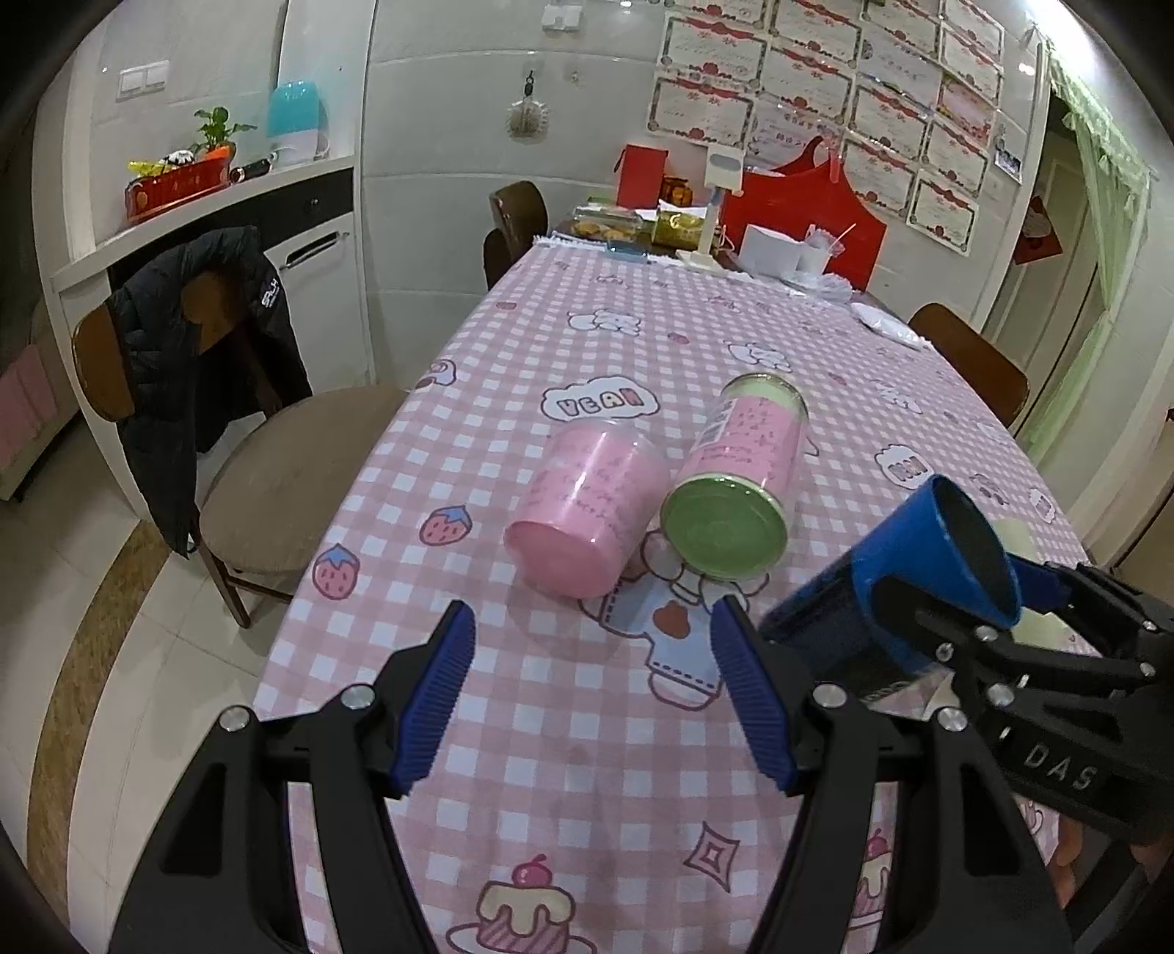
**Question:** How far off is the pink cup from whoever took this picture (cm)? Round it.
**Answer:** About 20 cm.

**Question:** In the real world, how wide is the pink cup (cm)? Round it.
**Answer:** I'd put it at 6 cm.

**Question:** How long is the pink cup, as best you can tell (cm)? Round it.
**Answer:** Roughly 9 cm at its longest.

